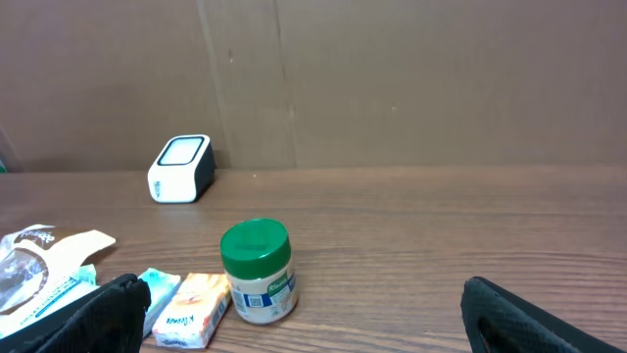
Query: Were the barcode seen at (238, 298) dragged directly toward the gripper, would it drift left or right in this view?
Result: right
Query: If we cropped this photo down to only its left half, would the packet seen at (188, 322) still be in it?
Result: yes
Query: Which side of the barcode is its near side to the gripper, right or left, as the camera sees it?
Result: right
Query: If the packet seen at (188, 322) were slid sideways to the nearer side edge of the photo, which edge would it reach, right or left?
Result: left
